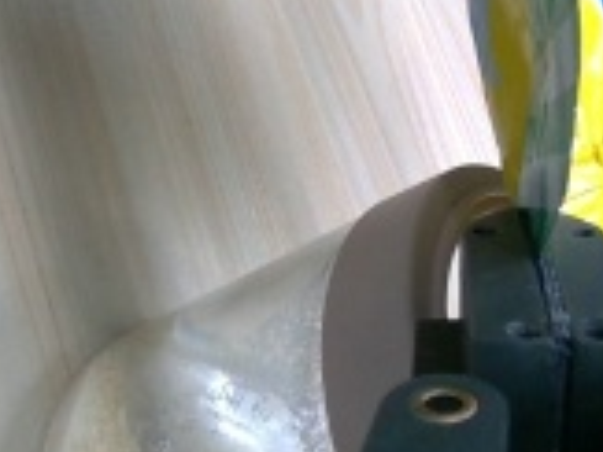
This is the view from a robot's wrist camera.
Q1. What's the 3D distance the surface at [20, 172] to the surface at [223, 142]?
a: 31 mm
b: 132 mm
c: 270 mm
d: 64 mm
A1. d

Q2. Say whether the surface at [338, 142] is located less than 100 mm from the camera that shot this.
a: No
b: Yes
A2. a

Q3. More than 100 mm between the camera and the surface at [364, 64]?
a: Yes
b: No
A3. a

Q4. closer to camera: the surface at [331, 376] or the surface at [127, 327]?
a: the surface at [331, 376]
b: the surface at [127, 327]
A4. a

